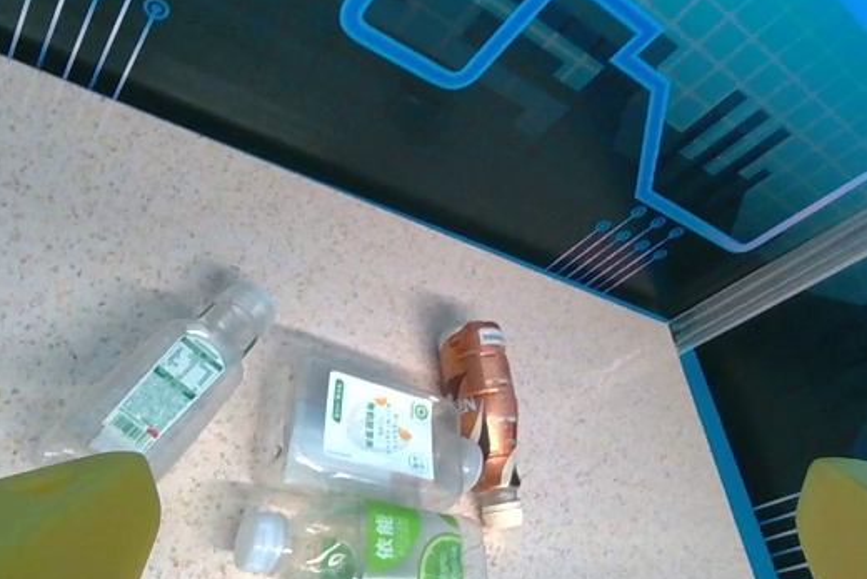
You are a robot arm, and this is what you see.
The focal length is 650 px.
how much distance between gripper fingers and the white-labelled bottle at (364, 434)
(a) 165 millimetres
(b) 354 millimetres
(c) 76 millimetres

(b) 354 millimetres

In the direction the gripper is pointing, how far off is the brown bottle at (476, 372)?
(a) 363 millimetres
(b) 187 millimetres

(a) 363 millimetres

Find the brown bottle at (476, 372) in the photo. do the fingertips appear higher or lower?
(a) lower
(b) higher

(a) lower

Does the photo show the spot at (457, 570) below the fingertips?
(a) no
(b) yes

(b) yes

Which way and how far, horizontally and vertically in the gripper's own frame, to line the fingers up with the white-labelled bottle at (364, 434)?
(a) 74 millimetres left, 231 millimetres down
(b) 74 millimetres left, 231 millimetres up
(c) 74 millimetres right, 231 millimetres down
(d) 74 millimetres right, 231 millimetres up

(a) 74 millimetres left, 231 millimetres down

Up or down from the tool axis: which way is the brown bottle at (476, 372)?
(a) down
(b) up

(a) down

